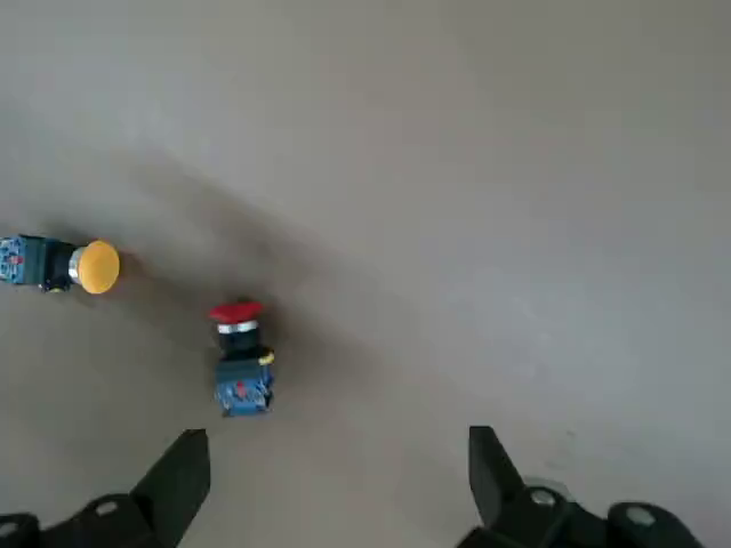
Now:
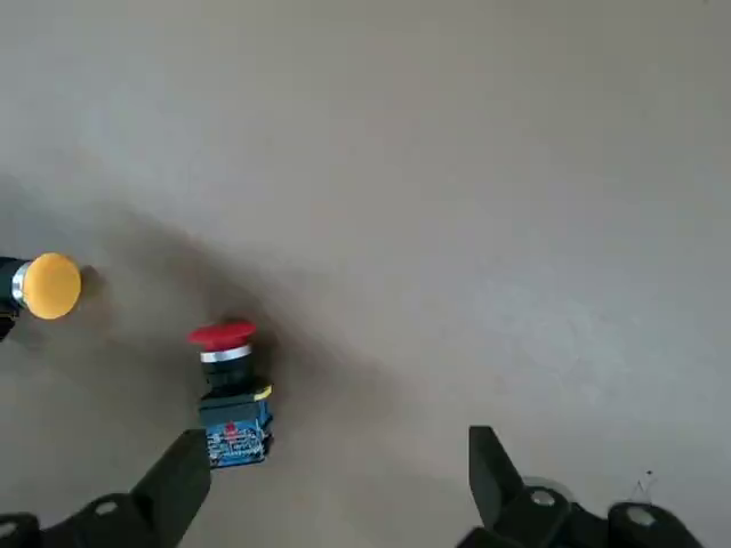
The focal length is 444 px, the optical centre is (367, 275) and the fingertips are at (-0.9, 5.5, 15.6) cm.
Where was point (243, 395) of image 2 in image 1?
[251, 359]
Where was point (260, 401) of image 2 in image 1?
[264, 365]
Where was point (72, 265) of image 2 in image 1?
[114, 251]
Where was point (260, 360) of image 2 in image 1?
[266, 328]
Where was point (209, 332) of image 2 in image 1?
[224, 310]
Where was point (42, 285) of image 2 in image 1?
[92, 271]
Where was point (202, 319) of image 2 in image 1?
[219, 297]
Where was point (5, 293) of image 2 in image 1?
[62, 271]
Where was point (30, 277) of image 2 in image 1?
[82, 266]
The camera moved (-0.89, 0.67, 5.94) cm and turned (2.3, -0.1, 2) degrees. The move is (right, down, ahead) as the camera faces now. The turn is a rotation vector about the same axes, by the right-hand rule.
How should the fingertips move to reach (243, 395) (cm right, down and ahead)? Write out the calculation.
Match in image 1: (251, 359)
Lens distortion: small, but the point shifts too little to triangulate reliably
Depth by eye ≈ 24.6 cm
Right of the camera = (x − centre x) × depth ÷ focal length = (243 − 367) × 24.6 ÷ 444 = -6.9 cm
Down from the camera = (y − centre y) × depth ÷ focal length = (395 − 275) × 24.6 ÷ 444 = 6.6 cm
Offset = (right, down, depth) − fingertips = (-6.9, 6.6, 24.6) − (-0.9, 5.5, 15.6) = (-6.0, 1.1, 9.0) cm
Between the fingers? no
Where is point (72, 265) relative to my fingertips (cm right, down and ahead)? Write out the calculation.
Match in image 1: (114, 251)
Lens distortion: small
Without the rotation = (114, 251) rotated by (-2.3, 0.1, -2) degrees = (115, 278)
Shift in x = 115 − 72 = 43 px
Pixels from centre = 115 − 367 = -252 px
Depth = (focal length × move right − pixels from centre × move ahead) ÷ shift = (444 × (-0.89) − (-252) × 5.94) ÷ 43 = (-395.16 − (-1496.88)) ÷ 43 = 1101.72 ÷ 43 = 25.6 cm
Right of the camera ≈ -17.2 cm
Down from the camera ≈ -0.6 cm
Offset = (right, down, depth) − fingertips = (-17.2, -0.6, 25.6) − (-0.9, 5.5, 15.6) = (-16.3, -6.1, 10.0) cm
Between the fingers? no
